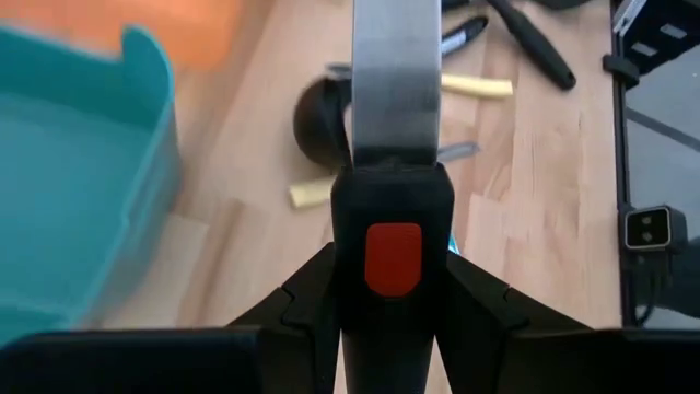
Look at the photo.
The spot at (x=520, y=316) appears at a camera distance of 2.4 inches.
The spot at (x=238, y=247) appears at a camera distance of 11.5 inches.
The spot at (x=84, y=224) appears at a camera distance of 10.4 inches.
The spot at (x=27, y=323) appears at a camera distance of 9.1 inches.
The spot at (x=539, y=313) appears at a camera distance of 2.5 inches.
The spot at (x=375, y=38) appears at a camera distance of 2.9 inches.
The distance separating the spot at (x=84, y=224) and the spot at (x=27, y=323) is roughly 2.8 inches.
